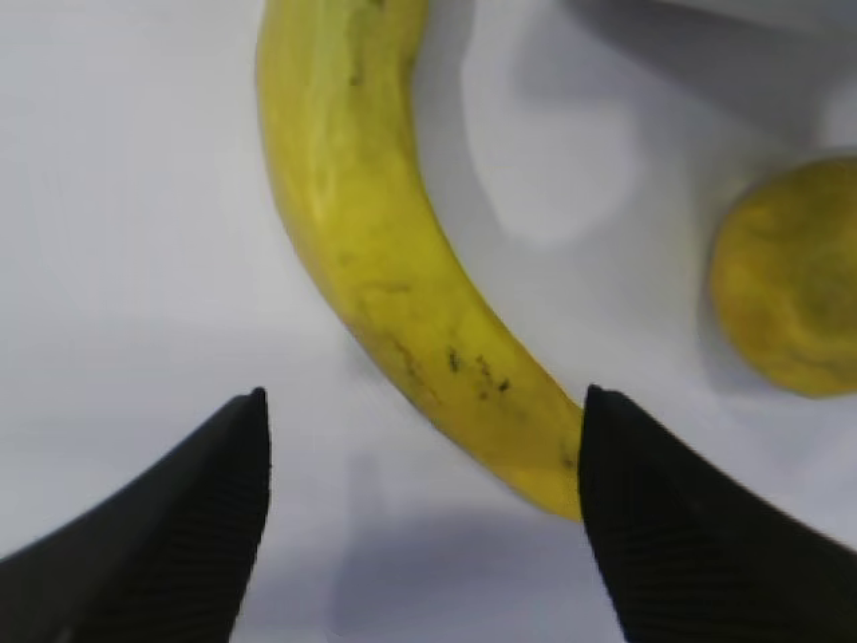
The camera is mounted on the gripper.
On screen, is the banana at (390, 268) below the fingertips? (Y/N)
N
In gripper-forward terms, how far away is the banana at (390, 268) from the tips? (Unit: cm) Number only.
4.2
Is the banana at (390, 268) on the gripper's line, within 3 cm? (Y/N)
Y
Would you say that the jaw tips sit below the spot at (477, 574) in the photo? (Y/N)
N
